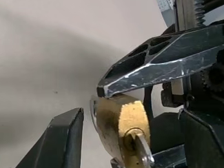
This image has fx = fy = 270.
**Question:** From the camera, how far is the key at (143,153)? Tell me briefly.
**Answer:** Looks like 9.0 centimeters.

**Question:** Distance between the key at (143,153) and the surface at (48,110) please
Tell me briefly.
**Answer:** It comes to 12.7 centimeters.

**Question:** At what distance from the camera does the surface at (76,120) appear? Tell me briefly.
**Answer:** Somewhere near 9.5 centimeters.

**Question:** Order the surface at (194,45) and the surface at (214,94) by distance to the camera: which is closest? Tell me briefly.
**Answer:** The surface at (194,45), it seems.

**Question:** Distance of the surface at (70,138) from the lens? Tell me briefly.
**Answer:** Estimated at 8.0 centimeters.

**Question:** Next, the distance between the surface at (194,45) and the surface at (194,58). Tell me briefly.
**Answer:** Somewhere around 0.5 centimeters.

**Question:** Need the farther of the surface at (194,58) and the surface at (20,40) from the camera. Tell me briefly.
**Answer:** The surface at (20,40) lies farther out.

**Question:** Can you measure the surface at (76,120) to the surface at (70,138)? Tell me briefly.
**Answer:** The distance is about 1.5 centimeters.

